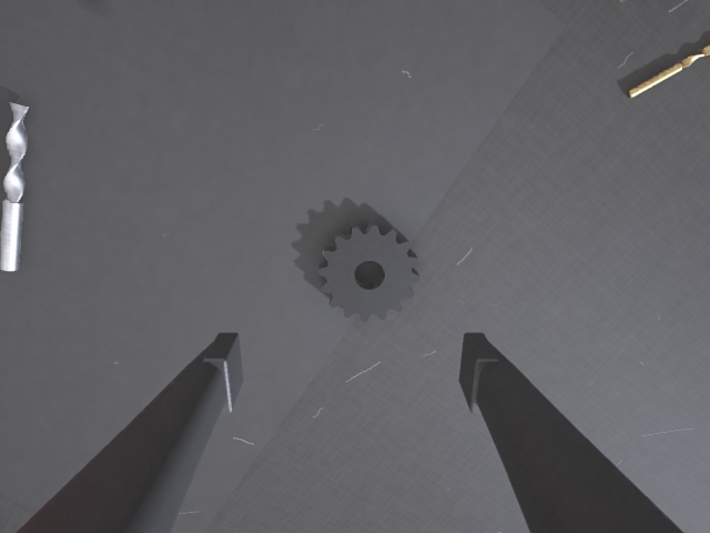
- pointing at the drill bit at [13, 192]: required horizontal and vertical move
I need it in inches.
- 5.6 inches left; 1.4 inches up
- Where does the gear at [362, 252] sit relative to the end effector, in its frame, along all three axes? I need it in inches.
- 0.2 inches right; 0.3 inches up; 2.9 inches forward
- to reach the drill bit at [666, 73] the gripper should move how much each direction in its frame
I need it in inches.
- 5.3 inches right; 3.3 inches up; 3.5 inches forward
